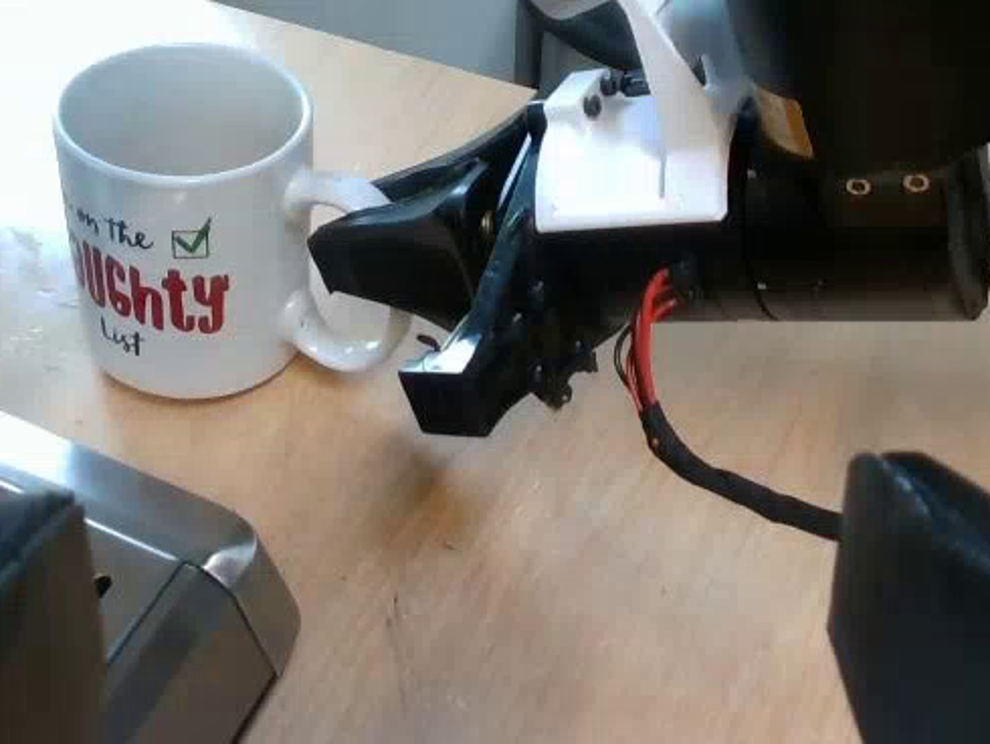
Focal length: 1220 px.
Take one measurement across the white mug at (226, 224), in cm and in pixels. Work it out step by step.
Physical span ≈ 11.7 cm
Opposite edges: (192, 42), (257, 384)
Apparent span = √((257 - 192)² + (384 - 42)²) = 348 px
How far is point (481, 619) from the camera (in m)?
0.367
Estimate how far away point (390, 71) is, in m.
0.567
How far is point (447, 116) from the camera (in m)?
0.543
